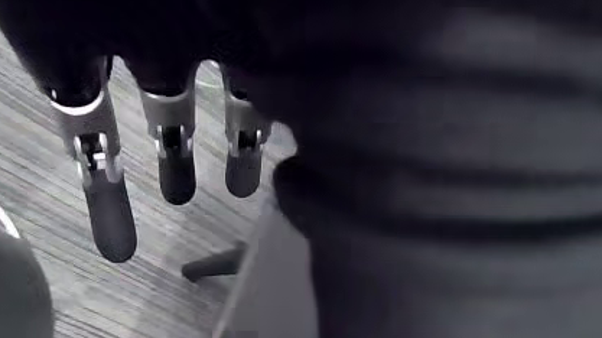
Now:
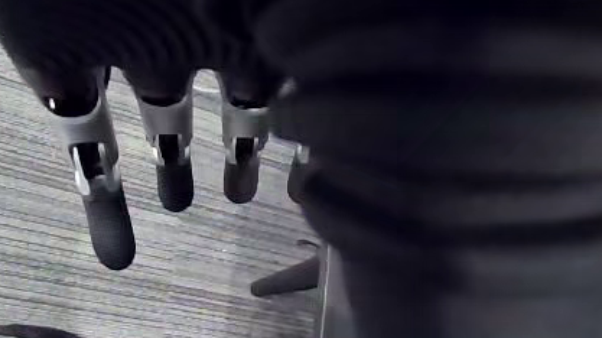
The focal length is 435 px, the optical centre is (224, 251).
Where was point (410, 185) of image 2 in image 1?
on the gripper
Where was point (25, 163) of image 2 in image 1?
[3, 84]
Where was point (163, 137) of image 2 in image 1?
on the gripper
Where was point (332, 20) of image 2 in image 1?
on the gripper
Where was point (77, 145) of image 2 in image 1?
on the gripper
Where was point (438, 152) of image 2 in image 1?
on the gripper
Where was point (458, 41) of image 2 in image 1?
on the gripper
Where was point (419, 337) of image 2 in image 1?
on the gripper
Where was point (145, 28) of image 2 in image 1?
on the gripper
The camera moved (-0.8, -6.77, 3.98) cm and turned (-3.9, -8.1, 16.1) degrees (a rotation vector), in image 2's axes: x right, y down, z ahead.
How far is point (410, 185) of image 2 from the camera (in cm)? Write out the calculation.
In image 1: it moves with the camera, so can't triangulate
Estimated depth: about 5.4 cm
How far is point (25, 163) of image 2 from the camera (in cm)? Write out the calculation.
In image 1: (3, 84)
Lens distortion: small
Without the rotation = (3, 84) rotated by (3.9, 8.1, -16.1) degrees = (32, 119)
Disparity in y = 119 - 163 = -44 px
Pixels from centre = 119 - 251 = -132 px
Depth = (focal length * move down - pixels from centre * move ahead) / disparity = (435 * (-6.77) - (-132) * 3.98) / (-44) = (-2944.95 - (-525.36)) / (-44) = -2419.59 / (-44) = 55.0 cm
